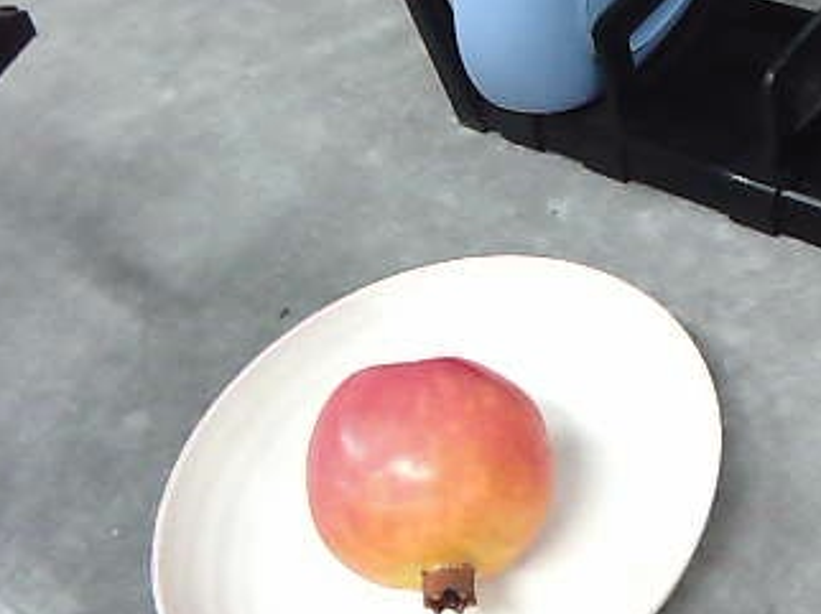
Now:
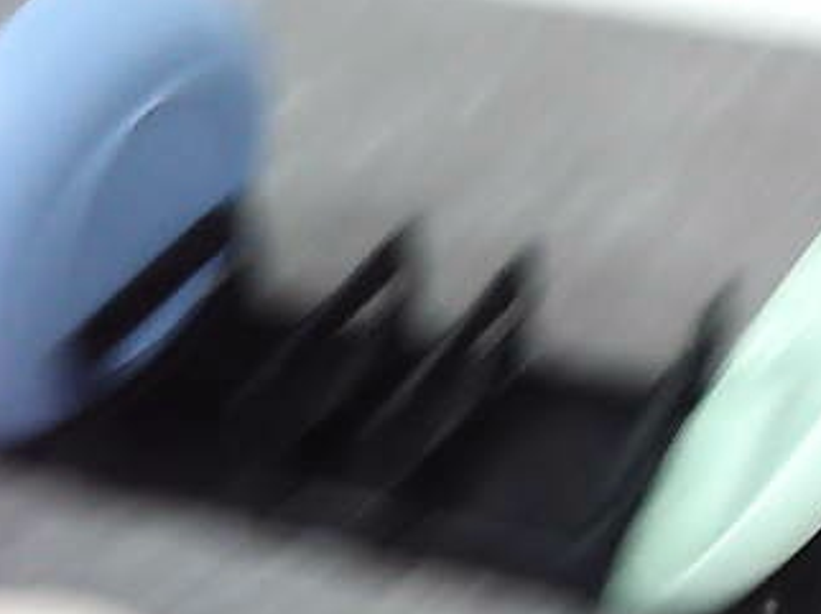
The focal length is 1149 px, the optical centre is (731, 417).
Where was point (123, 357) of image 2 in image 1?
[634, 46]
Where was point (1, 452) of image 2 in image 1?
[528, 128]
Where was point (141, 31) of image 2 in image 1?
out of view
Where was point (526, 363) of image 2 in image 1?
out of view
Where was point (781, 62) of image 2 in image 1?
out of view
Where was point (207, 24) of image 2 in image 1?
out of view
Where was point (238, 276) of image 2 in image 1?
out of view
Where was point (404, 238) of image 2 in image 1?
out of view
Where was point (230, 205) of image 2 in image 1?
out of view
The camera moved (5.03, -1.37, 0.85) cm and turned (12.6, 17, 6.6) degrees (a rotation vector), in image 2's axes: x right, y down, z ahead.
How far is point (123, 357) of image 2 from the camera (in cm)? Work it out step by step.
In image 1: (634, 46)
Lens distortion: small
Without the rotation = (634, 46) rotated by (-12.6, -17, -6.6) degrees = (253, 328)
Disparity in x = 253 - 123 = 130 px
Pixels from centre = 253 - 731 = -478 px
Depth = (focal length * move right - pixels from centre * move ahead) / disparity = (1149 * 5.03 - (-478) * 0.85) / 130 = (5779.47 - (-406.3)) / 130 = 6185.77 / 130 = 47.6 cm
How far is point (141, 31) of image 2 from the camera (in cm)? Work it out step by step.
In image 1: out of view, so can't triangulate
Depth: about 40.4 cm
